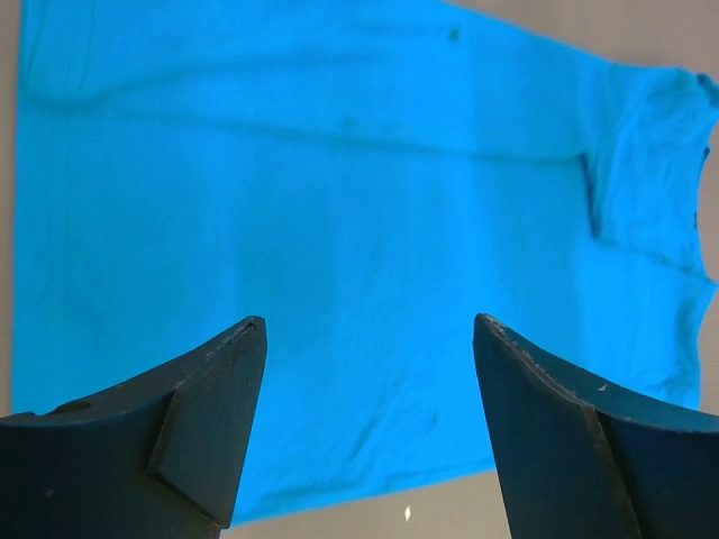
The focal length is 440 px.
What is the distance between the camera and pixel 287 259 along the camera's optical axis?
26.3 cm

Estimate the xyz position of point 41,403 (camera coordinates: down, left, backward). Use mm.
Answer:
(63, 153, -205)

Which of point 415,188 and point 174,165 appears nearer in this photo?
point 174,165

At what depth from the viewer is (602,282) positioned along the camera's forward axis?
1.332ft

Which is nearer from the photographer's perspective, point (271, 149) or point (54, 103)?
point (54, 103)

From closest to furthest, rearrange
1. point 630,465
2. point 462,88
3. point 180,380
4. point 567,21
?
point 630,465, point 180,380, point 462,88, point 567,21

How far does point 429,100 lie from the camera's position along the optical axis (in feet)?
1.027

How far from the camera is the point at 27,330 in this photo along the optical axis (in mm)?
203

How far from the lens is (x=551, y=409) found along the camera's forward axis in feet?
0.278

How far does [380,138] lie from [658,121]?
13.10 inches

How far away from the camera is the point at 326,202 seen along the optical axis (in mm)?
275

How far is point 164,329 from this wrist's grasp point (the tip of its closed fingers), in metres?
0.135

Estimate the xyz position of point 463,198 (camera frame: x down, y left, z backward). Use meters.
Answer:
(-0.054, -0.073, -0.328)

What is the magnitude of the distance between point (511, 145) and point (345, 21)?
15.9 centimetres

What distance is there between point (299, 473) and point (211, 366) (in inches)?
7.59

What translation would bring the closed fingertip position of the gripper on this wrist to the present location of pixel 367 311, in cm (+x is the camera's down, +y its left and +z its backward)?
(0.8, -0.1, -13.9)

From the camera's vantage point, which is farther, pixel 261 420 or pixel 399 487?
pixel 399 487

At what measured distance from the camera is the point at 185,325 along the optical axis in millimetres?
236

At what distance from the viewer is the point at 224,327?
245 millimetres

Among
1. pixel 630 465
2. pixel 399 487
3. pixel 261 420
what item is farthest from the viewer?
pixel 399 487

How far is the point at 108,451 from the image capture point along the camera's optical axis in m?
0.061

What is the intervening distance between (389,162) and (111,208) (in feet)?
0.555

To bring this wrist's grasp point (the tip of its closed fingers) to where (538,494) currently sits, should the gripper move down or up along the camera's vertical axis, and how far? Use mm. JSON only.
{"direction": "down", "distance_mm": 28}

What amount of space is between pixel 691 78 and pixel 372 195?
1.348ft

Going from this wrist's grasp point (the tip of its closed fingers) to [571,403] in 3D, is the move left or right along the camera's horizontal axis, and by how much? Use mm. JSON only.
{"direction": "right", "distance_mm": 35}

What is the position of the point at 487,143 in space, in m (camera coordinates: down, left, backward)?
(-0.098, -0.094, -0.338)

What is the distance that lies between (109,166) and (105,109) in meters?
0.029
